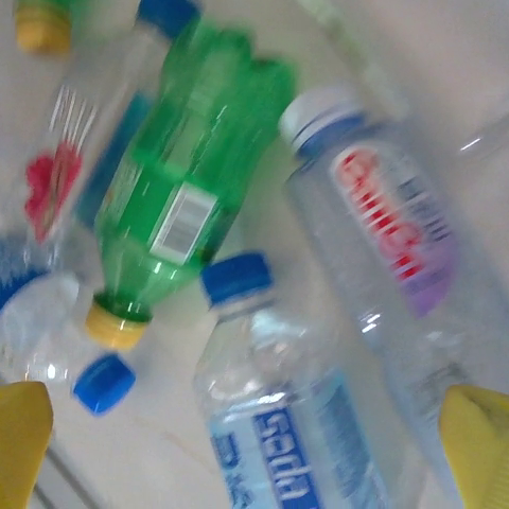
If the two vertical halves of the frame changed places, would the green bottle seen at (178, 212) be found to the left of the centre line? no
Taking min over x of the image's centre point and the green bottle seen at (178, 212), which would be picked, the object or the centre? the object
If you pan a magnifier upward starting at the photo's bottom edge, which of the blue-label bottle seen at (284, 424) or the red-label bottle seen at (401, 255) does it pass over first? the blue-label bottle
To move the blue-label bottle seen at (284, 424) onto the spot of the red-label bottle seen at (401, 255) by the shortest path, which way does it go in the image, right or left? right
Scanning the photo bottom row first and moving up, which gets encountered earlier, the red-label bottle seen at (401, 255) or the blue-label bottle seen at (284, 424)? the blue-label bottle
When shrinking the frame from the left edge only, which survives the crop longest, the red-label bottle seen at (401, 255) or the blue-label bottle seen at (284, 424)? the red-label bottle
